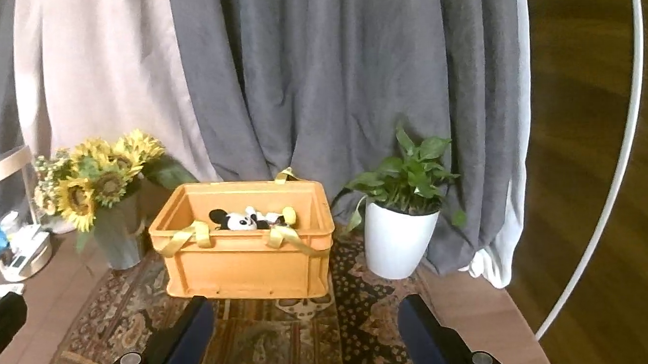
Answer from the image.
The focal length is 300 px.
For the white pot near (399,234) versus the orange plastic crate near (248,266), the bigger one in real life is the orange plastic crate.
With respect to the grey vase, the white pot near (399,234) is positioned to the right in the frame.
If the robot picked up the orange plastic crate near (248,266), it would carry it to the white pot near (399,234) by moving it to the right in the frame.
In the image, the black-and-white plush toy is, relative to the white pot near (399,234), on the left.
